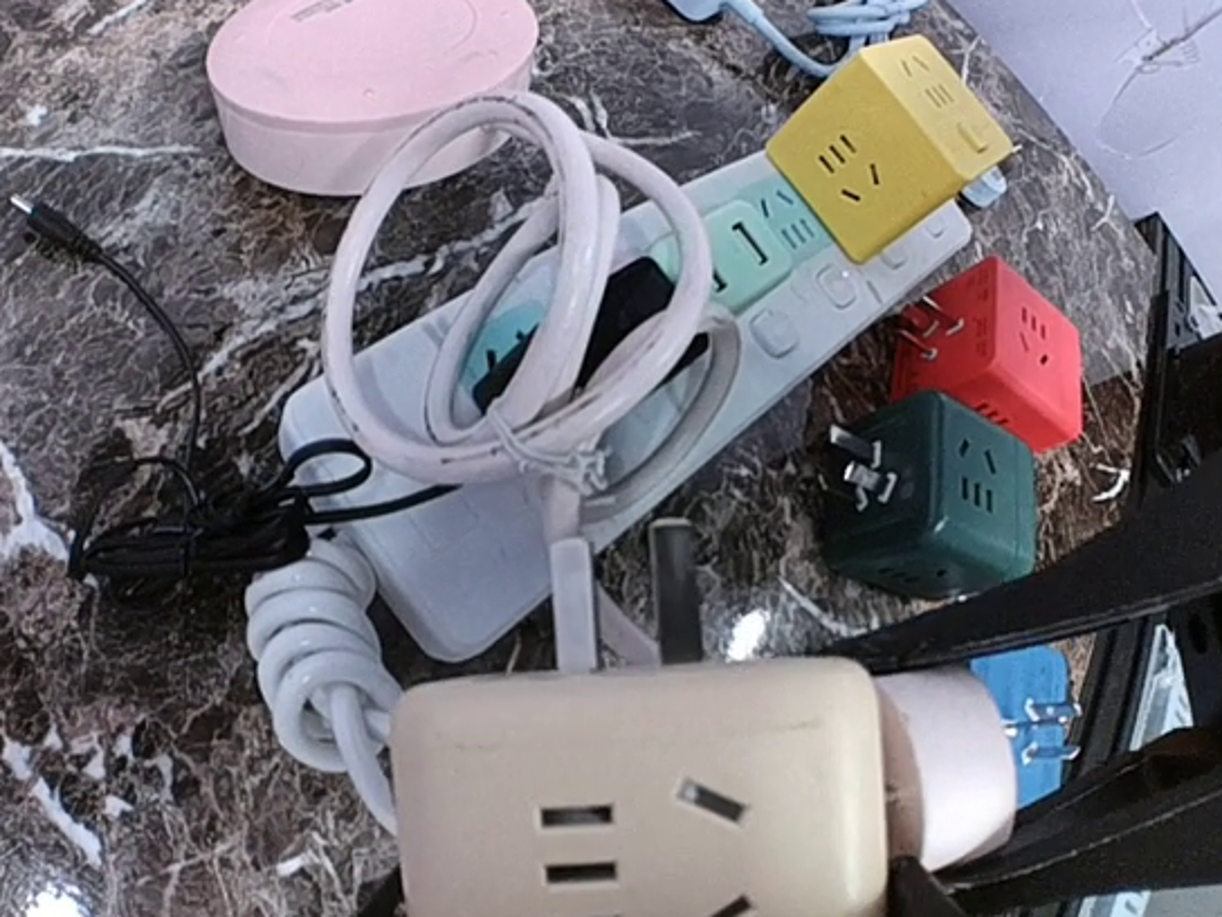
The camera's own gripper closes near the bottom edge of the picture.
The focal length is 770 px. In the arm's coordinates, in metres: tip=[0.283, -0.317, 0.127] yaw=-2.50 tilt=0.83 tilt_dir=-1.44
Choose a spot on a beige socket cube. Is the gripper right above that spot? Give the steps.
Beige socket cube: at (643, 855)
Going straight down, the gripper lands at: (675, 908)
Gap right in the image ≈ -0.014 m
Gap up in the image ≈ 0.012 m
Image right, in the arm's axes = (cos(yaw), sin(yaw)) = (cos(-2.50), sin(-2.50)) = (-0.801, -0.598)
Image up, in the arm's axes = (-sin(yaw), cos(yaw)) = (0.598, -0.801)
Move = gap right × image right + gap up × image up = -0.014 × (-0.801, -0.598) + 0.012 × (0.598, -0.801) = (0.018, -0.001) m
New position = tip + move = (0.283, -0.317) + (0.018, -0.001) = (0.301, -0.318) m
Length of the move = √(0.018² + (-0.001)²) = 0.018 m
Lined up (within 0.02 m)? 0.018 < 0.02, so yes
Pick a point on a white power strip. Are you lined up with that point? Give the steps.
White power strip: at (459, 563)
Going straight down, the gripper lands at: (675, 908)
Gap right in the image ≈ -0.011 m
Gap up in the image ≈ 0.062 m
Image right, in the arm's axes = (cos(yaw), sin(yaw)) = (cos(-2.50), sin(-2.50)) = (-0.801, -0.598)
Image up, in the arm's axes = (-sin(yaw), cos(yaw)) = (0.598, -0.801)
Move = gap right × image right + gap up × image up = -0.011 × (-0.801, -0.598) + 0.062 × (0.598, -0.801) = (0.046, -0.043) m
New position = tip + move = (0.283, -0.317) + (0.046, -0.043) = (0.329, -0.360) m
Length of the move = √(0.046² + (-0.043)²) = 0.063 m
Lined up (within 0.02 m)? 0.063 ≥ 0.02, so no
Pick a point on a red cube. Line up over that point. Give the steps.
Red cube: at (987, 344)
Going straight down, the gripper lands at: (675, 908)
Gap right in the image ≈ 0.171 m
Gap up in the image ≈ 0.153 m
Image right, in the arm's axes = (cos(yaw), sin(yaw)) = (cos(-2.50), sin(-2.50)) = (-0.801, -0.598)
Image up, in the arm's axes = (-sin(yaw), cos(yaw)) = (0.598, -0.801)
Move = gap right × image right + gap up × image up = 0.171 × (-0.801, -0.598) + 0.153 × (0.598, -0.801) = (-0.045, -0.225) m
New position = tip + move = (0.283, -0.317) + (-0.045, -0.225) = (0.238, -0.542) m
Length of the move = √((-0.045)² + (-0.225)²) = 0.229 m
Lined up before moving (within 0.02 m)? 0.229 ≥ 0.02, so no
